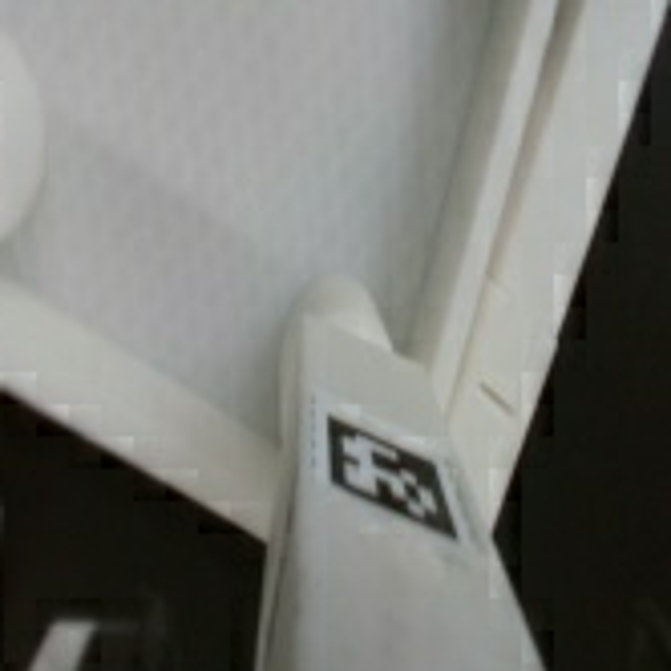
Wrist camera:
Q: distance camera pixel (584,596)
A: 21.8 cm
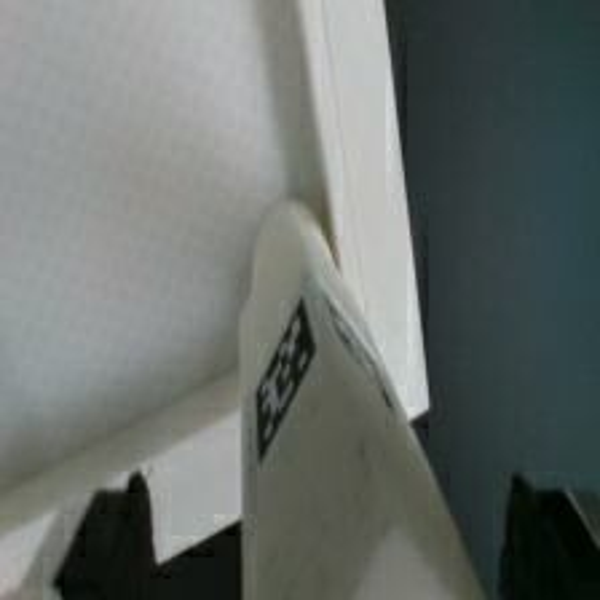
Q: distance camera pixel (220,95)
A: 17.2 cm
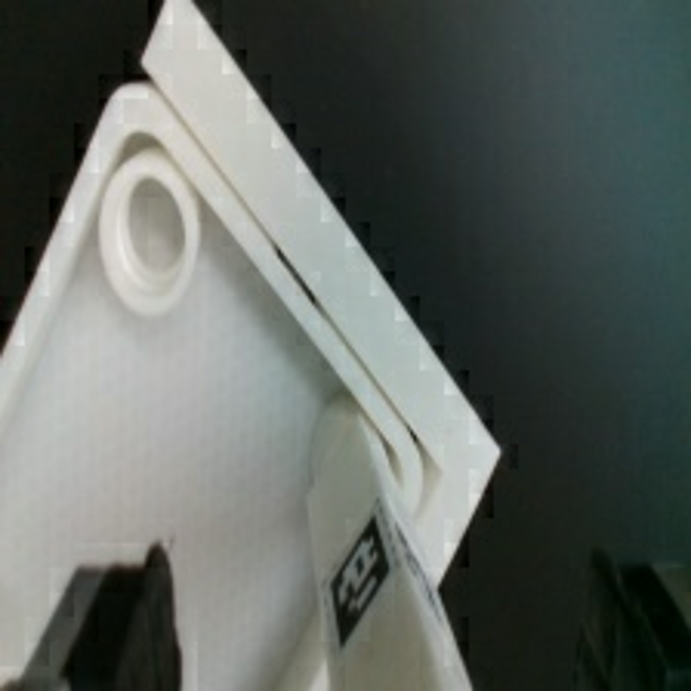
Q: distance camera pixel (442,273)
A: 23.4 cm
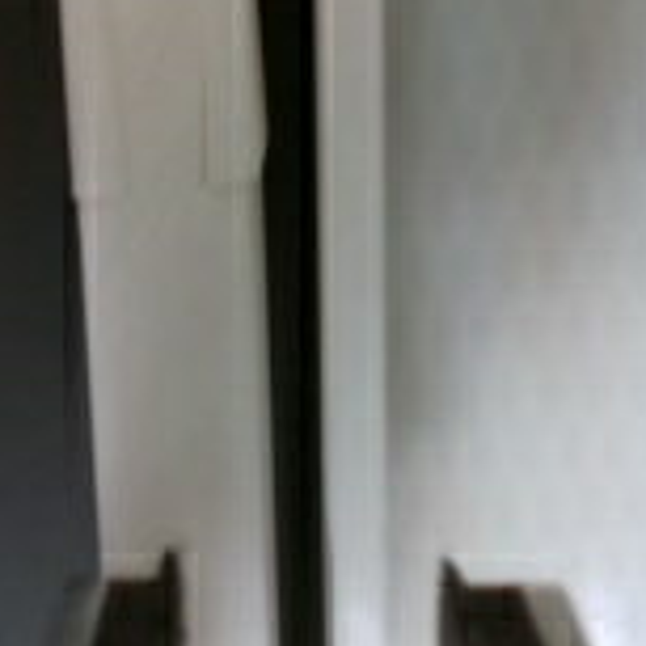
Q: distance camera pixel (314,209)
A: 9.2 cm
